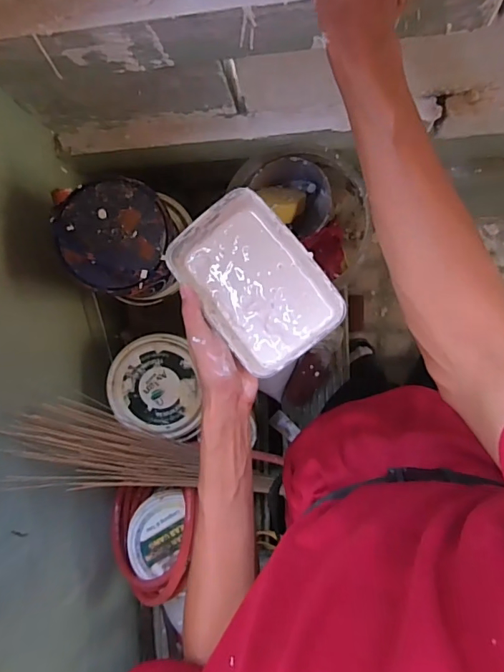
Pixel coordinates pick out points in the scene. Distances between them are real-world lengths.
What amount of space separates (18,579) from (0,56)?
62.4 cm

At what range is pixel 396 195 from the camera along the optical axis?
1.135 feet

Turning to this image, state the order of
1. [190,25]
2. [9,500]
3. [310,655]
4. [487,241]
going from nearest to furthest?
[310,655], [190,25], [9,500], [487,241]

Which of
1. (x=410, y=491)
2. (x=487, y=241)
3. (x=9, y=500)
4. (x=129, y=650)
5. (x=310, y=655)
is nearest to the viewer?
(x=310, y=655)

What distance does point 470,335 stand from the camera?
0.326m

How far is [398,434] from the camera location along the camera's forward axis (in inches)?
18.29

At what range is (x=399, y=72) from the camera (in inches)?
13.50

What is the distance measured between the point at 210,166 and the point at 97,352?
486 mm

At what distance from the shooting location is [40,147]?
2.305 ft

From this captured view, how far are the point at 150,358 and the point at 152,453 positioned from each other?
16.2 cm

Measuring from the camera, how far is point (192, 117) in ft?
2.294

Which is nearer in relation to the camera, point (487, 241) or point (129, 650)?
point (129, 650)

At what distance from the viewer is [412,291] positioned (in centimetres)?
35.3

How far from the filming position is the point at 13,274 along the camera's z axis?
24.78 inches

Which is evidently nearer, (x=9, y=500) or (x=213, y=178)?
(x=9, y=500)

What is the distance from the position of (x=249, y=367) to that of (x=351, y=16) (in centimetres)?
29.1

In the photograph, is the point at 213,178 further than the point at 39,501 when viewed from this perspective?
Yes

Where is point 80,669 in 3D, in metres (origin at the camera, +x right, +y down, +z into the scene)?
(-0.275, 0.534, 0.750)

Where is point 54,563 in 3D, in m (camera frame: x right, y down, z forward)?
(-0.293, 0.336, 0.693)

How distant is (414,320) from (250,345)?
0.177m

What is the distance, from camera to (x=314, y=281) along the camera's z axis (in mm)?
455

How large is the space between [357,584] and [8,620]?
52.2cm

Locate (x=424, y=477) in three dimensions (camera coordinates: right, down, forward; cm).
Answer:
(15.8, 12.9, 42.9)
